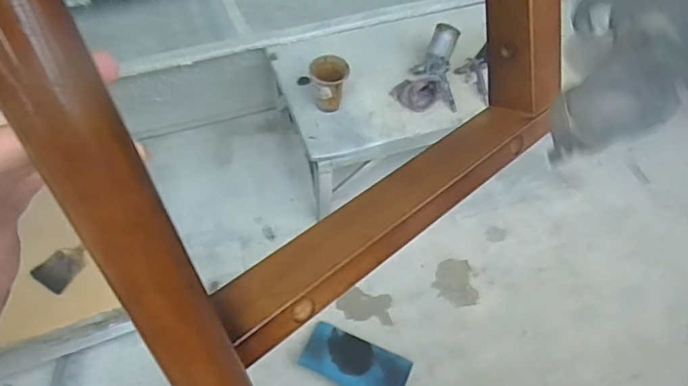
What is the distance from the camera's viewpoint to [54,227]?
1451 millimetres

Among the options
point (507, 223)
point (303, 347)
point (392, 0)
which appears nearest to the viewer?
point (303, 347)

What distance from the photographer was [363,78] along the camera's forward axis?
63.13 inches

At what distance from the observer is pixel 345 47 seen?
1.599 meters

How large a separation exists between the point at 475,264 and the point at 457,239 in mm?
101

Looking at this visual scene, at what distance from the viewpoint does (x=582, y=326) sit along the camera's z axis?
157.7cm

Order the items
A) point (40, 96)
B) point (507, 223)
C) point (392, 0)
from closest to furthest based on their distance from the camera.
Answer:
point (40, 96) → point (507, 223) → point (392, 0)

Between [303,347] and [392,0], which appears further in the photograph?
[392,0]

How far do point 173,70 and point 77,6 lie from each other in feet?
1.863

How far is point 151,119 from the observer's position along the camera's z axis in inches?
69.27

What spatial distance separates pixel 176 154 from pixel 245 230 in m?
0.423

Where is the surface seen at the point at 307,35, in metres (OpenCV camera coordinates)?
(-0.118, -0.514, 1.693)

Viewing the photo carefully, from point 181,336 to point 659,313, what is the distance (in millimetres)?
1748

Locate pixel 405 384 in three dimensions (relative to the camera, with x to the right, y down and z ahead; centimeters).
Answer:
(17.0, 53.4, 144.2)

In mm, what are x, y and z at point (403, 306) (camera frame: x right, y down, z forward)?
(180, 346, 1580)

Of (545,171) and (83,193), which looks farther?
(545,171)

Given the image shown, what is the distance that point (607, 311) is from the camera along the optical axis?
1.589 m

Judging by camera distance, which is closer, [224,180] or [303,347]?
[303,347]

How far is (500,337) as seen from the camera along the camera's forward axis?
154.2 centimetres

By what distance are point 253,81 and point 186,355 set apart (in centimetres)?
163.6

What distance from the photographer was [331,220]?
31.4cm

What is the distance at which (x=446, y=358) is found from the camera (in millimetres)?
1527

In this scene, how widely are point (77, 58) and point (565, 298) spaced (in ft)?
5.570
